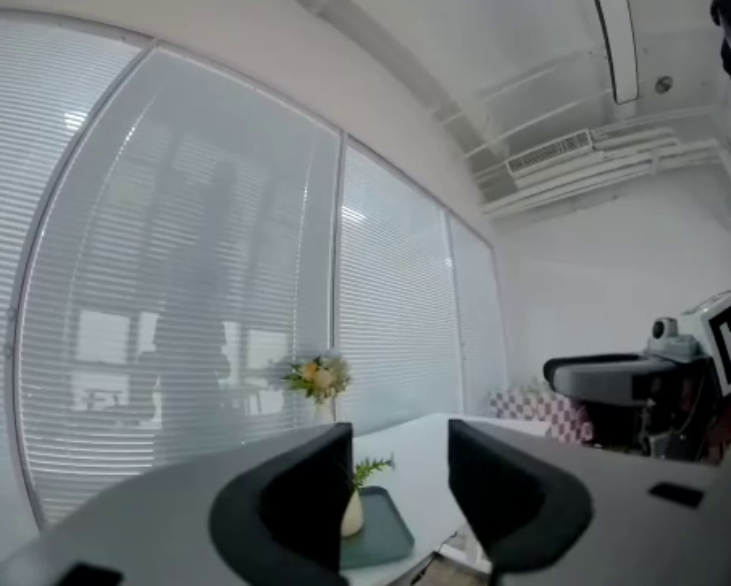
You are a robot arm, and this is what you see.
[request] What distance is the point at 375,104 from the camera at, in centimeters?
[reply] 159.1
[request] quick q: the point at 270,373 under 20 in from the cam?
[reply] No
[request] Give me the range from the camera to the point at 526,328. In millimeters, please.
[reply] 2321
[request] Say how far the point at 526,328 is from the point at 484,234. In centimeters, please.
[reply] 118.1
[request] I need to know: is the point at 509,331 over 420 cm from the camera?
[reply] No
